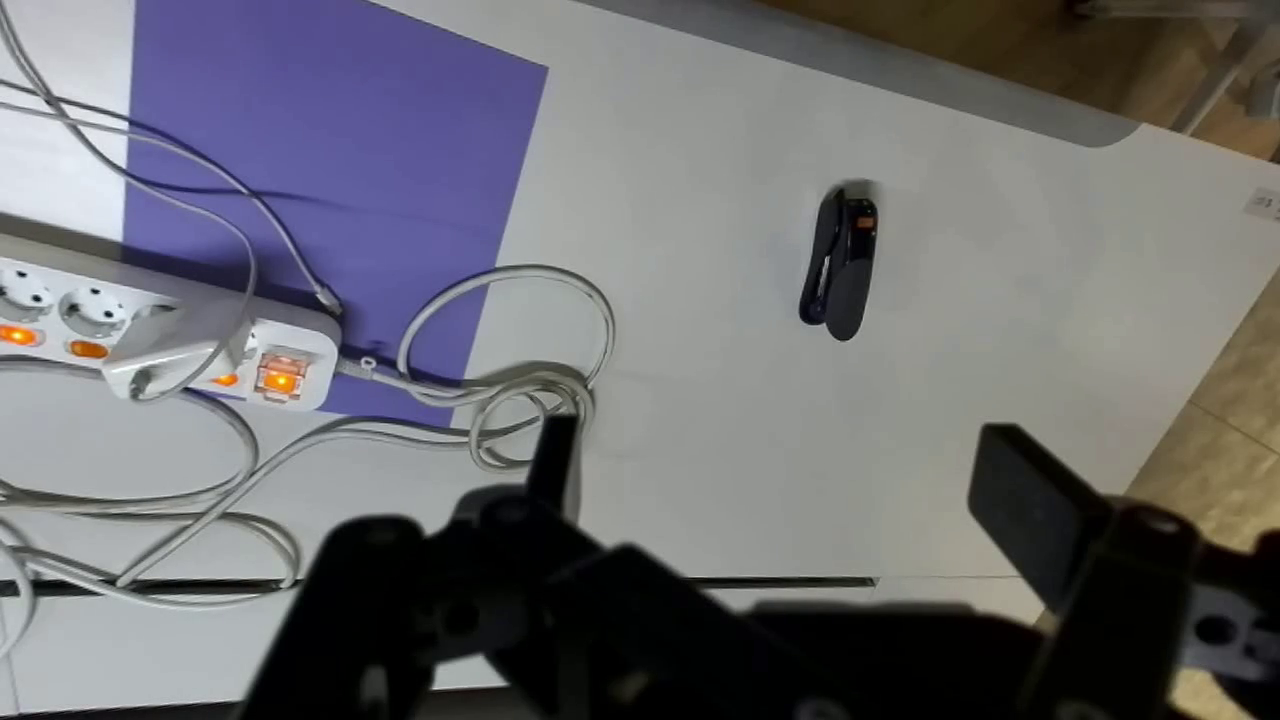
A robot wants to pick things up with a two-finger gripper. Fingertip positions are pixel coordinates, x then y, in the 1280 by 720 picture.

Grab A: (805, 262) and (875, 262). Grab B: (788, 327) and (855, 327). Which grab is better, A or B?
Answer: A

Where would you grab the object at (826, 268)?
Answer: [[799, 279], [873, 281]]

